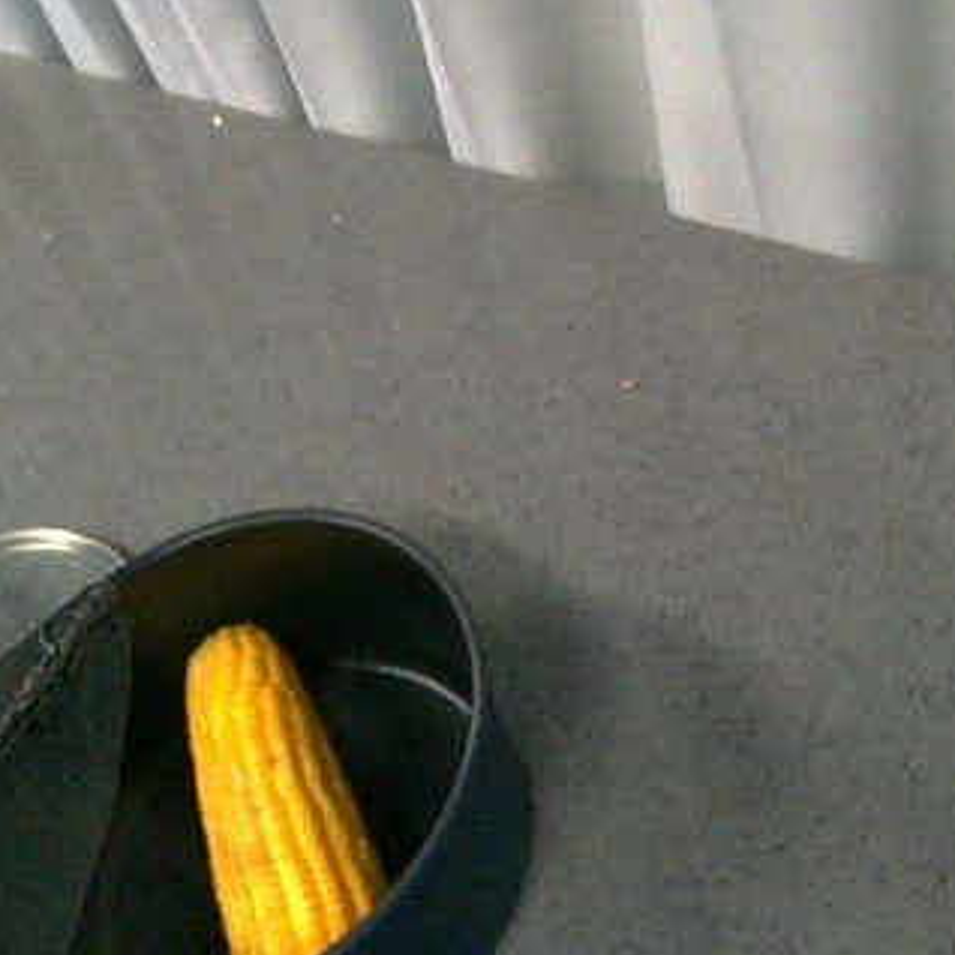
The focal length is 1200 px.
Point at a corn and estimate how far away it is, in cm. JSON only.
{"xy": [289, 848], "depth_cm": 35.2}
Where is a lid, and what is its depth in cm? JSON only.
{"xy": [16, 578], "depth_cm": 55.3}
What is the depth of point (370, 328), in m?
0.654
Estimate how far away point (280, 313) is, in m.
0.682
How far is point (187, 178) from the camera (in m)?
0.836
